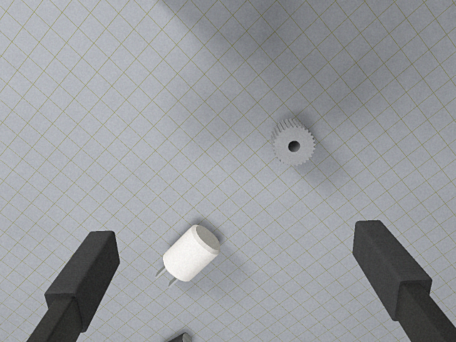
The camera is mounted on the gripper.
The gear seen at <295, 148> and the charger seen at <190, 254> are 103mm apart.
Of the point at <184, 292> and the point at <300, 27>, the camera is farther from the point at <184, 292>.
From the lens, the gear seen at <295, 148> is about 220mm away.
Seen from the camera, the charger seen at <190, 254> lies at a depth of 240mm.
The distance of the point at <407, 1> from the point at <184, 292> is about 259mm.
